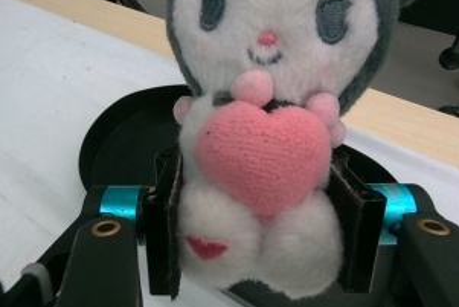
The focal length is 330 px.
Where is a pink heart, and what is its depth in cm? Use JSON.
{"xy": [261, 148], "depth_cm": 5.7}
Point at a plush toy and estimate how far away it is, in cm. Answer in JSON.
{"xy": [279, 38], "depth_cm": 6.4}
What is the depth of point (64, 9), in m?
0.543
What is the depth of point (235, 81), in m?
0.068
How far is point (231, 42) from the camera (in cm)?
6.6
